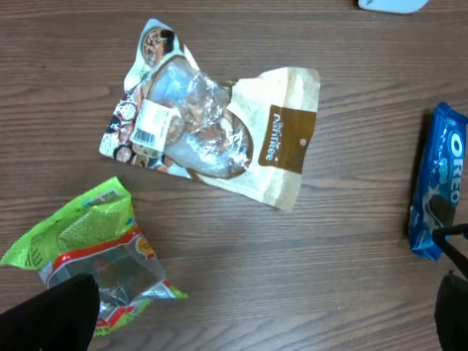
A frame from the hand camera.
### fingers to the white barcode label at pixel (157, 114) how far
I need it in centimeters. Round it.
29 cm from the fingertips.

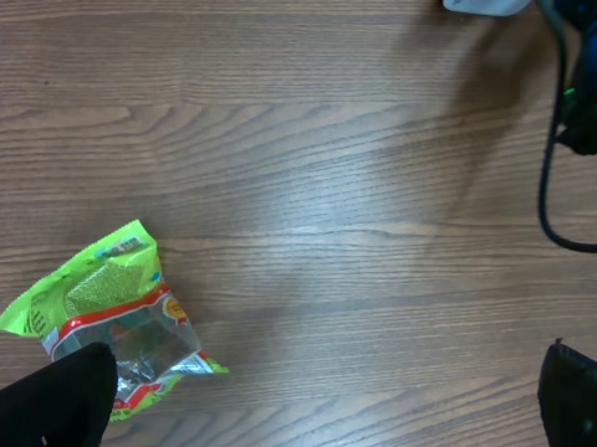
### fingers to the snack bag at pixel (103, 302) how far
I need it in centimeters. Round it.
27 cm from the fingertips.

